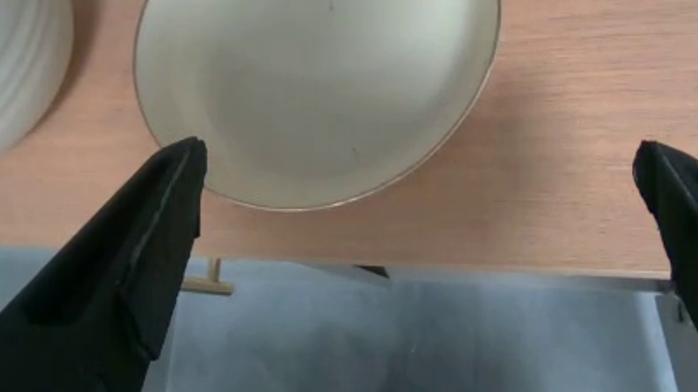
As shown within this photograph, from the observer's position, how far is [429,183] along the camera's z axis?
0.227 m

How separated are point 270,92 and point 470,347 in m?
0.798

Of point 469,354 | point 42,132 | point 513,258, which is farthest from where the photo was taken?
point 469,354

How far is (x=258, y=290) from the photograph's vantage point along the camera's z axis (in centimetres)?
106.6

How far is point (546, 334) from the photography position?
0.926 meters

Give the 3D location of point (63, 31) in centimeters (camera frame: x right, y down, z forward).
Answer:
(-12.6, -7.3, 25.3)

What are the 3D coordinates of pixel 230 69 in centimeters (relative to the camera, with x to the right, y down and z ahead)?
(-5.5, -6.0, 26.8)

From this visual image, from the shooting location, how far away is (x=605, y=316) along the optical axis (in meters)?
0.904

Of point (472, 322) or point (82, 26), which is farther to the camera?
point (472, 322)

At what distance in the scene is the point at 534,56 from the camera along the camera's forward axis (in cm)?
23.0

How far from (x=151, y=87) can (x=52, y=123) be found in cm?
7.0

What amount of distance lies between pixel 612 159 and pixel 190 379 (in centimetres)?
102.3

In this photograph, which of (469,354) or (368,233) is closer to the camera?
(368,233)

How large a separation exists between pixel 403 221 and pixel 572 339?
31.57 inches

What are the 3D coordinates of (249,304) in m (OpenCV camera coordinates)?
(-0.182, 0.200, 1.068)

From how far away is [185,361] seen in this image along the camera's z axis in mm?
1091

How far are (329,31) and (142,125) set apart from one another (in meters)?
0.099

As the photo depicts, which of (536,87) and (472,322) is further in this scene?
(472,322)

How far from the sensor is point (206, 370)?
1.078 m

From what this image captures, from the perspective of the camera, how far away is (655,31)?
21.9cm

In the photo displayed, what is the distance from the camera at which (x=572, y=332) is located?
3.001 ft

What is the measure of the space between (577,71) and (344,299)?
0.838 metres

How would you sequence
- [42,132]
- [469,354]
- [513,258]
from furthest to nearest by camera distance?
[469,354], [42,132], [513,258]
